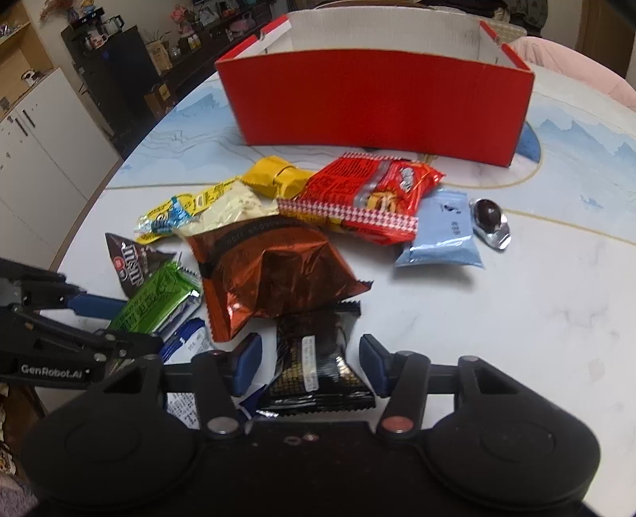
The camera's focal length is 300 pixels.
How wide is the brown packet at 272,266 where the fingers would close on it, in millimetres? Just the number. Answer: 76
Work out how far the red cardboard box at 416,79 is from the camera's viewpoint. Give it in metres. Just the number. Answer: 0.187
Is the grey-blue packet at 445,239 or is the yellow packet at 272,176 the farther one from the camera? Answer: yellow packet
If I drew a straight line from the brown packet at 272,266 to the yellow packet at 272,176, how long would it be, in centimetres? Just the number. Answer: 11.7
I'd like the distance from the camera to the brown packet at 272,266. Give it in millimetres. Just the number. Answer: 154
